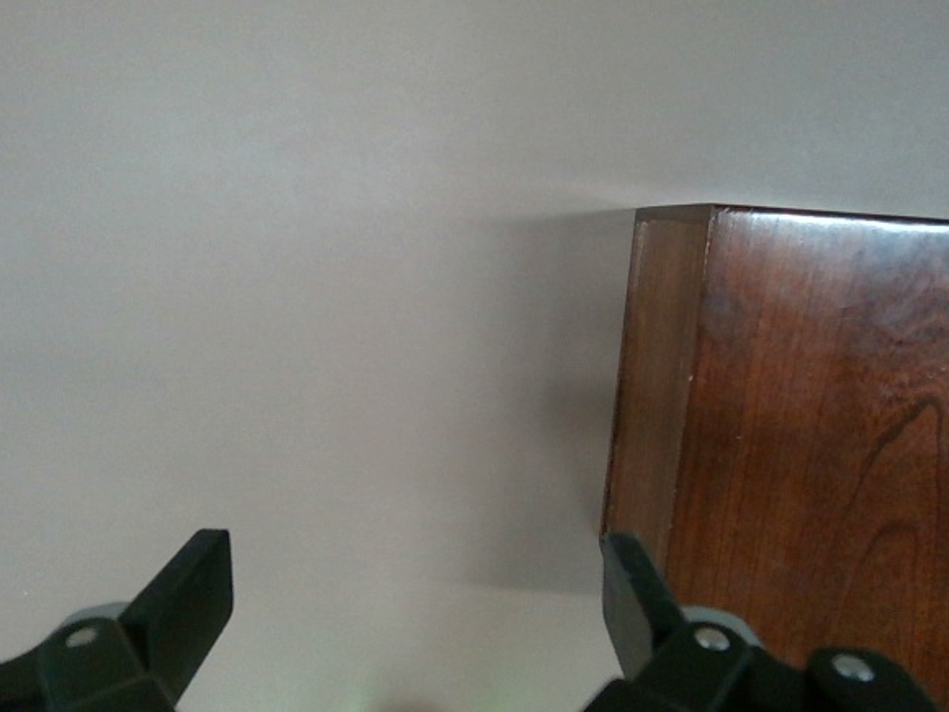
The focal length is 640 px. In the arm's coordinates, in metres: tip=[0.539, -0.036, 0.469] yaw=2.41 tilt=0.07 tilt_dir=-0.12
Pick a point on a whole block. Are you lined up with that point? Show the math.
Whole block: at (791, 467)
Spot straight below the gripper: (472, 327)
Offset right in the image ≈ 0.221 m
Offset up in the image ≈ -0.072 m
Image right, in the arm's axes = (cos(yaw), sin(yaw)) = (cos(2.41), sin(2.41)) = (-0.744, 0.668)
Image up, in the arm's axes = (-sin(yaw), cos(yaw)) = (-0.668, -0.744)
Move = offset right × image right + offset up × image up = 0.221 × (-0.744, 0.668) + (-0.072) × (-0.668, -0.744) = (-0.116, 0.201) m
Target = tip + move = (0.539, -0.036) + (-0.116, 0.201) = (0.423, 0.165) m
Distance to move = √((-0.116)² + 0.201²) = 0.232 m
Lined up (within 0.02 m)? 0.232 ≥ 0.02, so no
